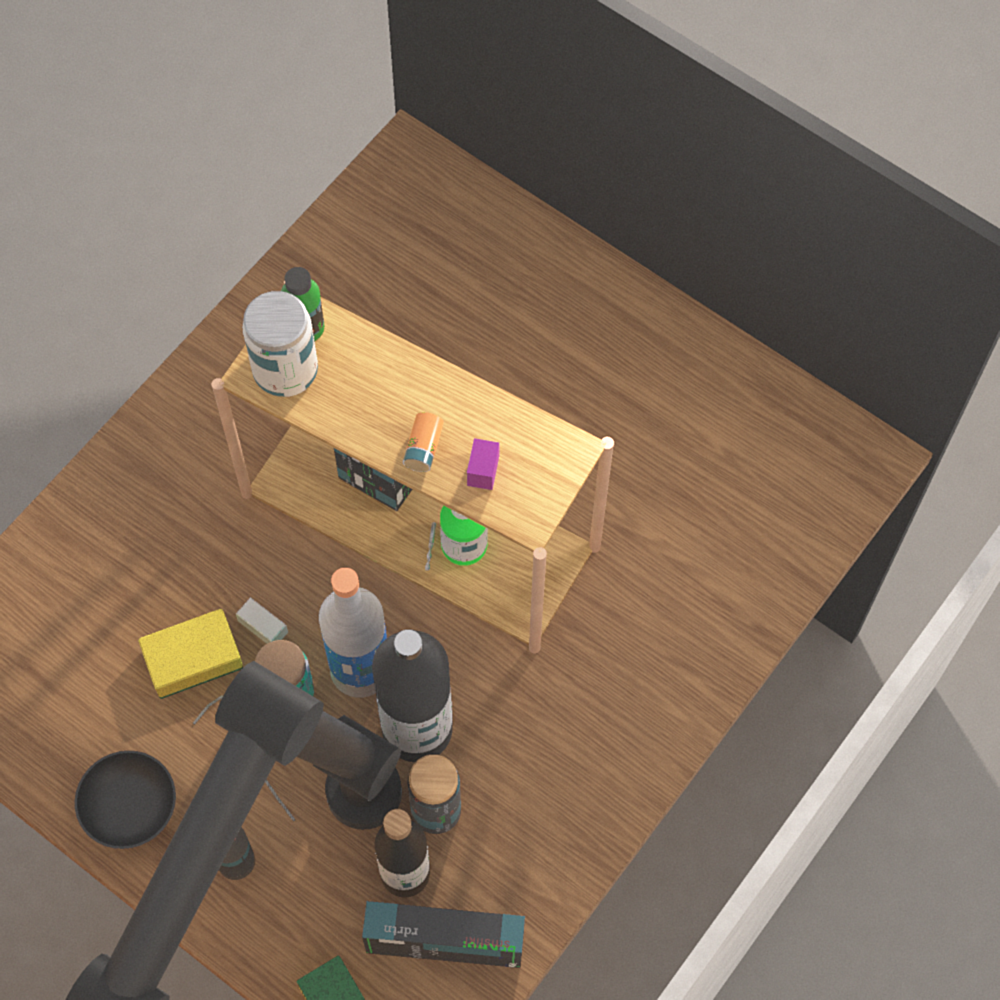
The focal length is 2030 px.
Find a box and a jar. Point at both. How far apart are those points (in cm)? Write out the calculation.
Box: at (443, 934), depth ≈ 233.5 cm
Jar: at (280, 344), depth ≈ 225.8 cm
Difference across the image ≈ 69.6 cm
Depth difference = 233.5 − 225.8 = 7.7 cm
Distance = √(difference across the image² + depth difference²) = √(69.6² + 7.7²) = 70.0 cm
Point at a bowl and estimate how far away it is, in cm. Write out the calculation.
Pixel: (125, 799)
Edges: (88, 835), (160, 763)
Size in pixels = √((160 − 88)² + (835 − 763)²) = 102 px
Real size ≈ 12.1 cm
Depth = focal length × real size ÷ size in pixels = 2030 × 12.1 ÷ 102 = 240.8 cm
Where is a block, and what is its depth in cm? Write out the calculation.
Pixel: (483, 464)
Edges: (478, 487), (487, 440)
Size in pixels = √((487 − 478)² + (487 − 440)²) = 48 px
Real size ≈ 5.4 cm
Depth = focal length × real size ÷ size in pixels = 2030 × 5.4 ÷ 48 = 228.4 cm
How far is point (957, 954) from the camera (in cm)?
313.2
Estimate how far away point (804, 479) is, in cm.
267.3
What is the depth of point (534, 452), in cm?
234.2
